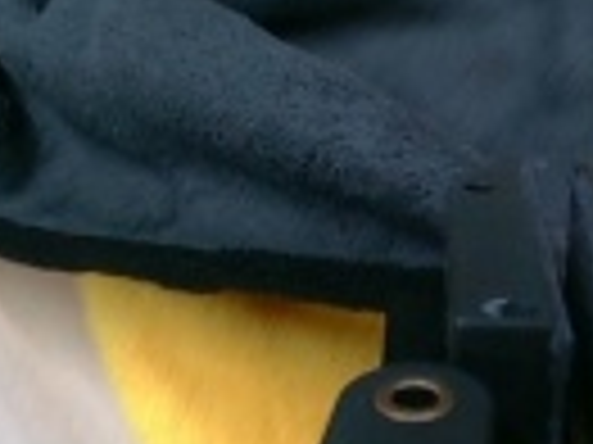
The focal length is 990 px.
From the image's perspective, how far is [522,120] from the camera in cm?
23.1

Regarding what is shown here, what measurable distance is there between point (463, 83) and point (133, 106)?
0.08 metres

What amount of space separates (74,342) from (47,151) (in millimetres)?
41

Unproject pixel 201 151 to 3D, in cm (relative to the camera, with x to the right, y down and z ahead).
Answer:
(-1.8, -1.4, 20.3)

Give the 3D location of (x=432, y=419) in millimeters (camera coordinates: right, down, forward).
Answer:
(9, 13, 67)

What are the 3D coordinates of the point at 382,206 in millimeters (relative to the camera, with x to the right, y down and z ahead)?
(17, -3, 188)

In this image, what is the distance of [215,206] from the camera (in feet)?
0.67

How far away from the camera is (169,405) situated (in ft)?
0.64

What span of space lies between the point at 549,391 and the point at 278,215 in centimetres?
13.0

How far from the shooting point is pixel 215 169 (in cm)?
20.5

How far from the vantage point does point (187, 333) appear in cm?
20.1

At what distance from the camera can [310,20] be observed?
10.31 inches

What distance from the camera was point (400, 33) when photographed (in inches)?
10.02

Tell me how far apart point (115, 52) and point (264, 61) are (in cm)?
3.0

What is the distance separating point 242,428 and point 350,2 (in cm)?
12.3

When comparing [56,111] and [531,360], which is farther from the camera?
[56,111]

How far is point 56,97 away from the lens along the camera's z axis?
8.49 inches

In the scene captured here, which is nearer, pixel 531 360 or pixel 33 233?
pixel 531 360

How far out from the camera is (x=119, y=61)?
0.21 metres

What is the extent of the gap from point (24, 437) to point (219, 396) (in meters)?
0.05
